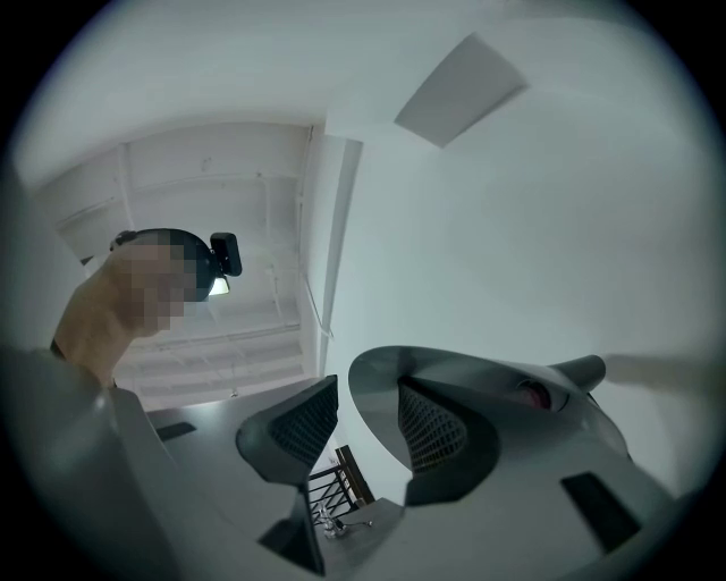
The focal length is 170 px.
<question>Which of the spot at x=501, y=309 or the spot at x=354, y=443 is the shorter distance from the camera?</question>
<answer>the spot at x=501, y=309</answer>
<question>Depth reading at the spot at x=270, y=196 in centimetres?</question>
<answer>approx. 130.3 centimetres</answer>
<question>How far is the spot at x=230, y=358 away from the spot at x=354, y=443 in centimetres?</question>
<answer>approx. 267.8 centimetres</answer>
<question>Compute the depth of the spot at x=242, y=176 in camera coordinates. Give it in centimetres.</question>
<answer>approx. 104.7 centimetres</answer>
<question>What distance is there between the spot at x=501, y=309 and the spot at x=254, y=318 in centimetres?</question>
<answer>approx. 266.6 centimetres</answer>
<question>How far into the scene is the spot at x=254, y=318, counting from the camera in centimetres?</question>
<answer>approx. 213.3 centimetres</answer>
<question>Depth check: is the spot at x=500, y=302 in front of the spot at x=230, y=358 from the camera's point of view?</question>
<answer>yep</answer>
